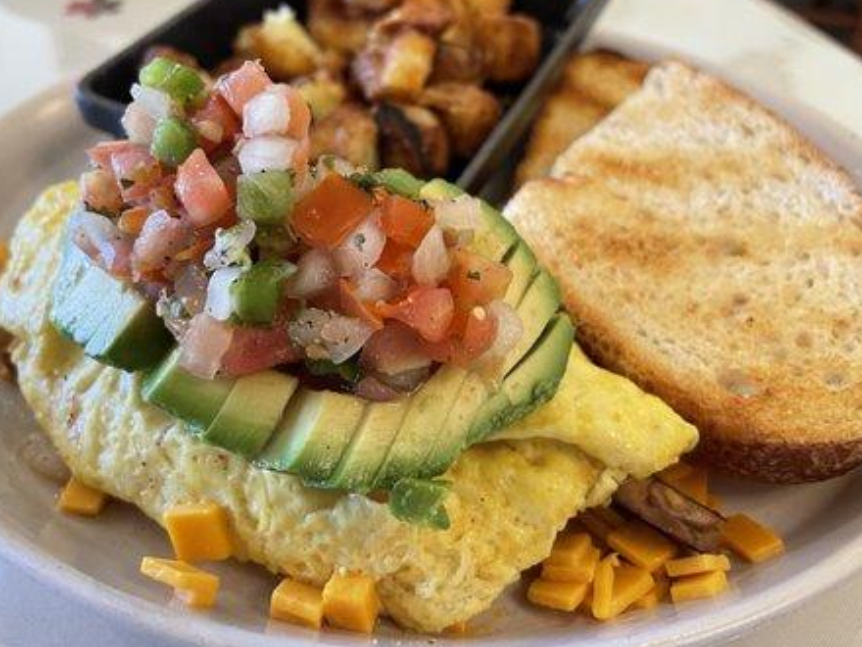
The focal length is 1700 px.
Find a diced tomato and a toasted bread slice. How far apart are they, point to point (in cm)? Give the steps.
Diced tomato: at (330, 212), depth ≈ 32.2 cm
Toasted bread slice: at (578, 106), depth ≈ 45.9 cm
Offset in the image plane ≈ 6.9 cm
Depth offset = 45.9 − 32.2 = 13.7 cm
Straight-line distance = √(offset in the image plane² + depth offset²) = √(6.9² + 13.7²) = 15.3 cm
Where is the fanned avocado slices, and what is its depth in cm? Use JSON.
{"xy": [328, 414], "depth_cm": 31.4}
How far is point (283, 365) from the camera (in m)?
0.32
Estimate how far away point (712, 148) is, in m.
0.43
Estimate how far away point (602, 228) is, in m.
0.40
